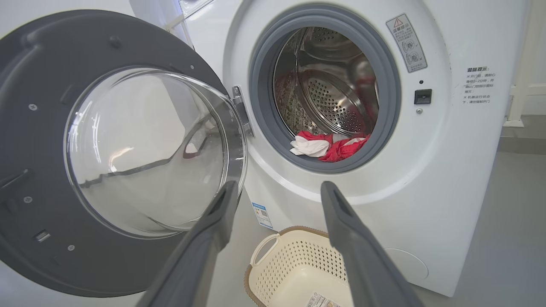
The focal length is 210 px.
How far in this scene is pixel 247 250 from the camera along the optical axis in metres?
0.676

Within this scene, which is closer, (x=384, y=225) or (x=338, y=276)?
(x=384, y=225)

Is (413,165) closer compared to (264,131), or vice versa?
(413,165)

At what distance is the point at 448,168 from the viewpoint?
30.0 cm

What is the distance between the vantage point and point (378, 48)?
30.0 cm

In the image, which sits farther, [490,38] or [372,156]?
[372,156]

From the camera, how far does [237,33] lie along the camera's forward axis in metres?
0.436

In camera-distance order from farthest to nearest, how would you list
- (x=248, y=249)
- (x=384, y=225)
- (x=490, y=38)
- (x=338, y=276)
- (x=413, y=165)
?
(x=248, y=249), (x=338, y=276), (x=384, y=225), (x=413, y=165), (x=490, y=38)

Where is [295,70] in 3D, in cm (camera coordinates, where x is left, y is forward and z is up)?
(-8.1, 71.3, 27.8)

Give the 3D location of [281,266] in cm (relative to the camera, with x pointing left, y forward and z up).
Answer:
(-2.4, 53.8, -29.3)

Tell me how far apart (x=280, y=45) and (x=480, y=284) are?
0.665 m

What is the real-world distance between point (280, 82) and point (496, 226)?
683mm

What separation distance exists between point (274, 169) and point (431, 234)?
1.183ft

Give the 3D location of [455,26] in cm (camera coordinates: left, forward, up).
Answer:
(-20.9, 22.8, 14.4)

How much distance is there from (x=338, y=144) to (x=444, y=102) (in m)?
0.208

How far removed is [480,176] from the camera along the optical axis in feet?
0.916

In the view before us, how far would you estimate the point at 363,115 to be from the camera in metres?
0.692

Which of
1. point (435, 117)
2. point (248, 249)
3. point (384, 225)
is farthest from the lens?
point (248, 249)

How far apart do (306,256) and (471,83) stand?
0.505 metres

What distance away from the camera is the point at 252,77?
0.466 m

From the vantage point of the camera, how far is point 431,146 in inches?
12.27

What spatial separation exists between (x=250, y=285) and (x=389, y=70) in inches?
19.08

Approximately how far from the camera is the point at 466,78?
242 millimetres
